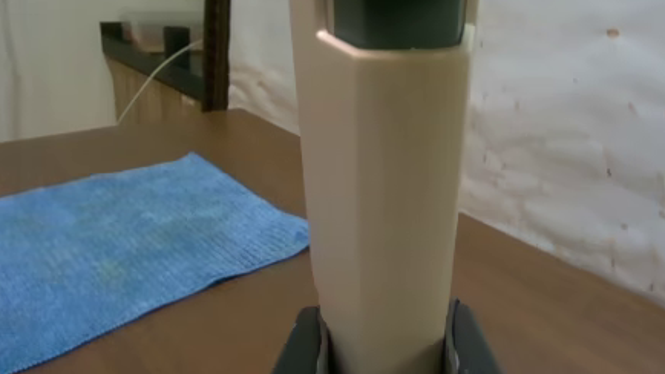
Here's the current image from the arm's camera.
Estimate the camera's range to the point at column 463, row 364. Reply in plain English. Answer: Looks like 77 millimeters.
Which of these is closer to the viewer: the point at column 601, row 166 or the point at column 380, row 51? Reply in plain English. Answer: That would be the point at column 380, row 51.
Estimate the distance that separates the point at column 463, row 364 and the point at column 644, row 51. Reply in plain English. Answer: Around 482 millimeters.
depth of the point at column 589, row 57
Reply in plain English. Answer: That's 481 millimeters.
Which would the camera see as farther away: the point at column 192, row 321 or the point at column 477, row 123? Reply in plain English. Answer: Probably the point at column 477, row 123.
